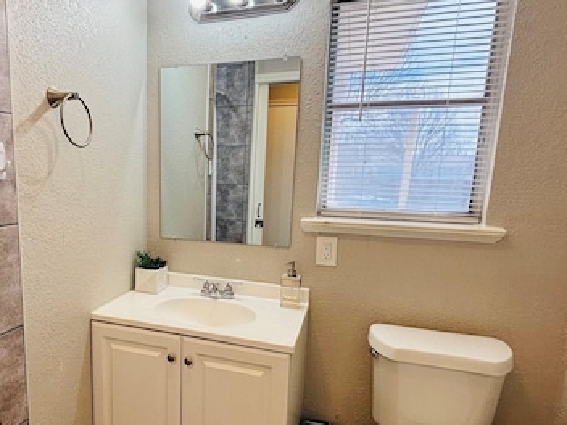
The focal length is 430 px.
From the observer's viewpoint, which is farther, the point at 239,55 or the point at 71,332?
the point at 239,55

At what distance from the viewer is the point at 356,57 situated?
1.82 metres

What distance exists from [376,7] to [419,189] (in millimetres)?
714

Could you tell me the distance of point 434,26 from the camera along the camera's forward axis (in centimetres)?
178

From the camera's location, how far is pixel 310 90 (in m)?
1.82

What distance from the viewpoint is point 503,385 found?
1.79 m

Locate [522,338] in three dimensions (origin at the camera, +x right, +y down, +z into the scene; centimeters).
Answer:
(85, 48, 177)

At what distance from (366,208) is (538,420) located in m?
1.02

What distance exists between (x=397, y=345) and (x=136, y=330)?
3.10 feet

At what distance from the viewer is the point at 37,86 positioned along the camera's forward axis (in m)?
1.22

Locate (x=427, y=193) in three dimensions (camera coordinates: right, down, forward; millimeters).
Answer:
(527, -61, 1817)

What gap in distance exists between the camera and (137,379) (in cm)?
150

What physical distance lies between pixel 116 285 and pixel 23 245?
0.60 meters

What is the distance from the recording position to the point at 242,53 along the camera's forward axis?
6.04ft

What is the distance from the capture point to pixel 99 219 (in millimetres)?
1558

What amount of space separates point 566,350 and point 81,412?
5.92ft

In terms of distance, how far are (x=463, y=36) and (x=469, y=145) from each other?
0.39 metres

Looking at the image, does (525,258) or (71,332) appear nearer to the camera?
(71,332)

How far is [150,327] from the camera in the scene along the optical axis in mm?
1464

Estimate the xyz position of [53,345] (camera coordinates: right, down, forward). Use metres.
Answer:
(-0.79, 0.46, 1.30)
